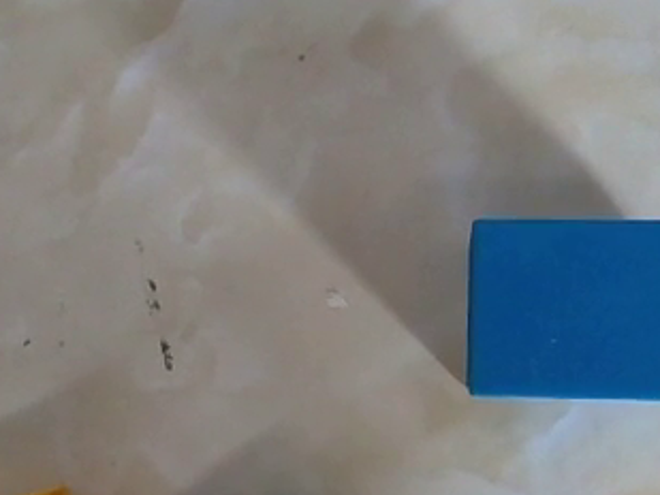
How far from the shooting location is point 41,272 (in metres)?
0.20

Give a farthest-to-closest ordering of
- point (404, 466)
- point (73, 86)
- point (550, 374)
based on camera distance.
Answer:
1. point (73, 86)
2. point (404, 466)
3. point (550, 374)

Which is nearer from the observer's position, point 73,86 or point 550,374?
point 550,374

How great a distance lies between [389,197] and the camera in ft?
0.61

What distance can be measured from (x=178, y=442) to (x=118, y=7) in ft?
0.33

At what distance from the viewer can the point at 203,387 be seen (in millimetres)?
186

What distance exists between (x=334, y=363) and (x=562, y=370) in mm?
55

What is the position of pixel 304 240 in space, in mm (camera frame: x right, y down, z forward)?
(-6, -1, 187)

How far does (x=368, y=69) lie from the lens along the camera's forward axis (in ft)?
0.63

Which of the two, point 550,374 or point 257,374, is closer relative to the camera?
point 550,374

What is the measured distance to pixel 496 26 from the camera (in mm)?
188

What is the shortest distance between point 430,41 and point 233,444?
0.10 metres

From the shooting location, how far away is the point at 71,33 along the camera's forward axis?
0.20 metres

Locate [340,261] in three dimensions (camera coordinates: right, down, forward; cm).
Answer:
(0.2, 0.3, 18.5)

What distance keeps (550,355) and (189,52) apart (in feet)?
0.35

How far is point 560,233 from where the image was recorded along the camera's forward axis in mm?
148

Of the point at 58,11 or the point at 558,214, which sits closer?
the point at 558,214

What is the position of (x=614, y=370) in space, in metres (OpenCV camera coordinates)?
(0.049, 0.021, 0.143)

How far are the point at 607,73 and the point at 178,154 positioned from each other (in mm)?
96

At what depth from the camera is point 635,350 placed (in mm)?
143

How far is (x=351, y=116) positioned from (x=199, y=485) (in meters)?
0.09

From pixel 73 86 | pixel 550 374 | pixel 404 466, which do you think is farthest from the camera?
pixel 73 86

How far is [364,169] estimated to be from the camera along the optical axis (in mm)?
188
